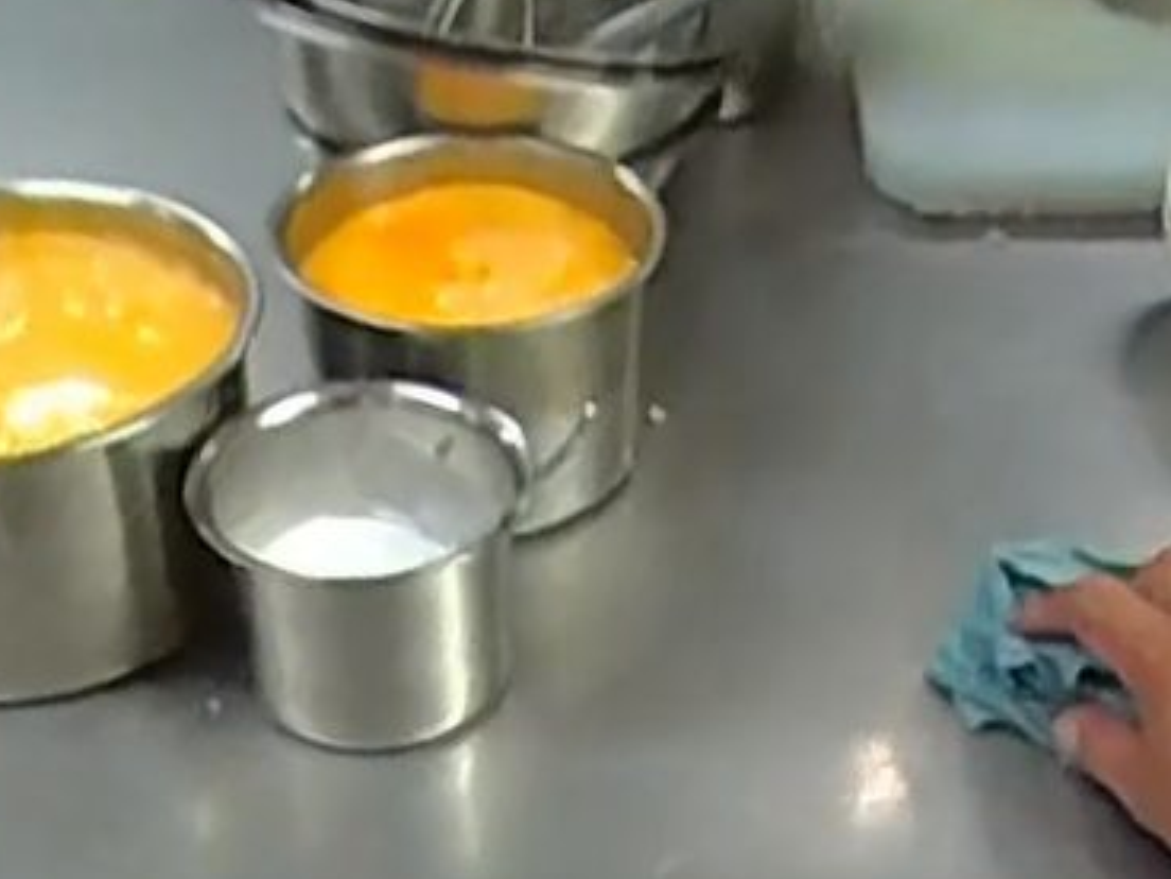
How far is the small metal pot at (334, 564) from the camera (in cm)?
72.1
